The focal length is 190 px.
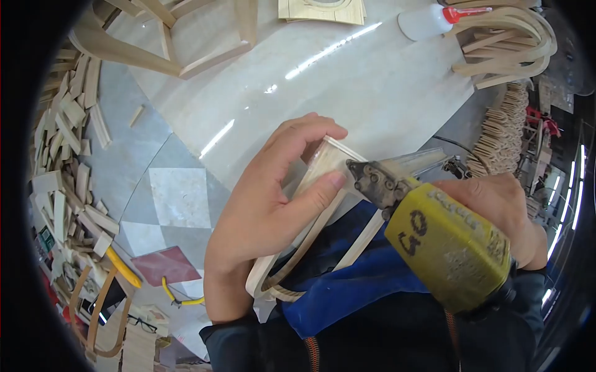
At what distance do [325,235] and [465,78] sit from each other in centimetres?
51.6

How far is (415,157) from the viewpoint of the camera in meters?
0.178

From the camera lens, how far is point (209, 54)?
0.160 m

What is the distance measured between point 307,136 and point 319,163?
1.07 inches

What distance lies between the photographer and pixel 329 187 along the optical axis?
0.517 feet

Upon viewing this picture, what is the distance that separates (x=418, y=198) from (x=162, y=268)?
1.475 feet

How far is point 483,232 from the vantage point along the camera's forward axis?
76mm

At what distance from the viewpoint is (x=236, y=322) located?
0.231 meters

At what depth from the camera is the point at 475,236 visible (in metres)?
0.073

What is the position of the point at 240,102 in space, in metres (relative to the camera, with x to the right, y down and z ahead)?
(-0.106, -0.111, 0.225)

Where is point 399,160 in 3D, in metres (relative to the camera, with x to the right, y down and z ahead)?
(0.073, -0.022, 0.162)

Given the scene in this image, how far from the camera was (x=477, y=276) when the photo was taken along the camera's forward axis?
64 mm

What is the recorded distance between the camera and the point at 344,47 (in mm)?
230

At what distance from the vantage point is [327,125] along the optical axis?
16.3 cm

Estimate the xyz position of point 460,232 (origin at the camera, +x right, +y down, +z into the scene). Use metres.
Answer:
(0.073, 0.025, 0.077)
